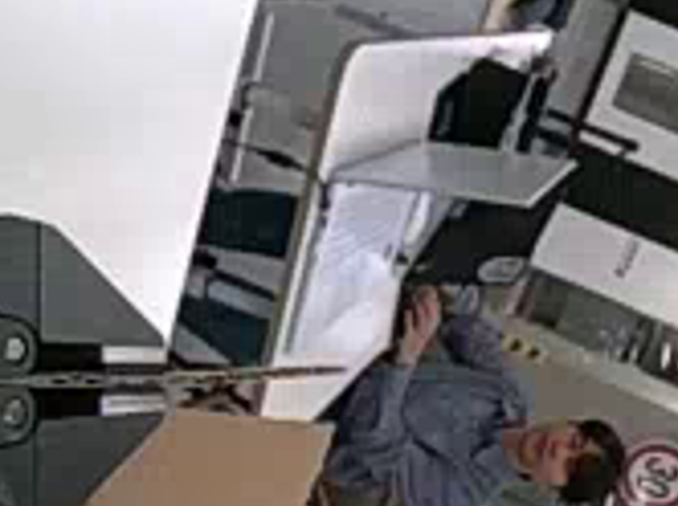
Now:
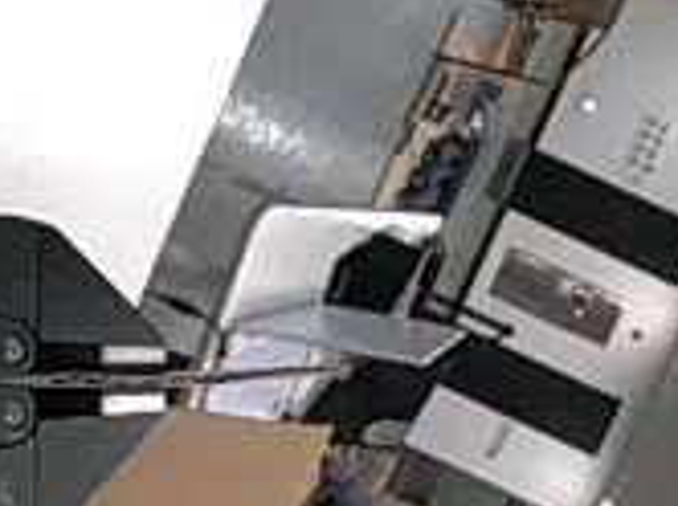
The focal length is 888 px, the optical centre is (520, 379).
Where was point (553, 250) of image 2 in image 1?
out of view
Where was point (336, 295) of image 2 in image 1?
[440, 132]
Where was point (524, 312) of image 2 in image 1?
[651, 124]
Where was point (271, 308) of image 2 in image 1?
[370, 152]
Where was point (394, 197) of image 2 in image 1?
[505, 10]
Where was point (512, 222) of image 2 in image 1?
[634, 24]
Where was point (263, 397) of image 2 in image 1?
[374, 241]
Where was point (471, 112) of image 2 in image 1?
out of view
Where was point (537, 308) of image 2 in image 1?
[663, 118]
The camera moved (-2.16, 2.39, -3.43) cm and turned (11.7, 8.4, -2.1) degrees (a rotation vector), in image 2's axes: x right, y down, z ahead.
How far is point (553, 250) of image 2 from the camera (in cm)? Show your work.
In image 1: out of view, so can't triangulate
Depth by eye ≈ 966.5 cm
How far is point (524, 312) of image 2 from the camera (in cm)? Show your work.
In image 1: (651, 124)
Lens distortion: small
With the camera's turn undone = (651, 124) rotated by (-11.7, -8.4, 2.1) degrees = (523, 316)
Shift in y = 316 - 312 = 4 px, too small to triangulate
Depth by eye ≈ 978.4 cm
